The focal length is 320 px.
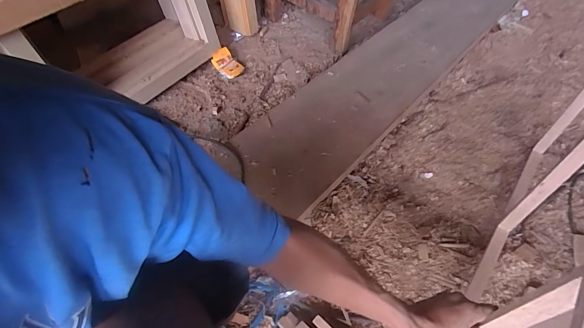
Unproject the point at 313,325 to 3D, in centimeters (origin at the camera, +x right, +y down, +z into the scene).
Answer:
(3.8, 28.9, 57.5)

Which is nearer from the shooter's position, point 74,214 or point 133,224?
point 74,214

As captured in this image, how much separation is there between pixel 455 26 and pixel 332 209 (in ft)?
2.886

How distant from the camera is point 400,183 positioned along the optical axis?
811 millimetres

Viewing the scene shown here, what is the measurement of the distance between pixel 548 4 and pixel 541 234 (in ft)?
3.901

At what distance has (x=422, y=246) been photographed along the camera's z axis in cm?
69.9

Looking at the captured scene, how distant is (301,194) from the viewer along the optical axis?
0.726 metres

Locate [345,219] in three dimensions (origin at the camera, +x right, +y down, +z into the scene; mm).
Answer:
(123, 127, 740)

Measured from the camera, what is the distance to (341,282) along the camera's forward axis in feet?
1.293

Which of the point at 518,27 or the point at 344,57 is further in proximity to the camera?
the point at 518,27

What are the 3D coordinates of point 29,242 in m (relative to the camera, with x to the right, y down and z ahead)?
(-0.138, 0.041, 0.169)

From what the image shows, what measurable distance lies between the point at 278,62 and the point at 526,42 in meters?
0.889

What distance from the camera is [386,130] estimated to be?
33.85 inches

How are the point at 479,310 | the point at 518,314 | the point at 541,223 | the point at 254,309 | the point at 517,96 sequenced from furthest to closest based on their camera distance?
1. the point at 517,96
2. the point at 541,223
3. the point at 254,309
4. the point at 479,310
5. the point at 518,314

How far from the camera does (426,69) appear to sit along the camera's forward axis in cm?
100.9

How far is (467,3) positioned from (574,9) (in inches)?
19.34

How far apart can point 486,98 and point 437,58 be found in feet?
0.642

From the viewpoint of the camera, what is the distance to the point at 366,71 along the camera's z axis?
3.224 ft

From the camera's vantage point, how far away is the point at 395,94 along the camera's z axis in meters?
0.936

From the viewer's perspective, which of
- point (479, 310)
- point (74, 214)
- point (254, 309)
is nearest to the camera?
point (74, 214)

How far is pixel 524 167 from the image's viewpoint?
816mm

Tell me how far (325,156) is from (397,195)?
0.199m

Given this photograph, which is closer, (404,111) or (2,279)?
(2,279)
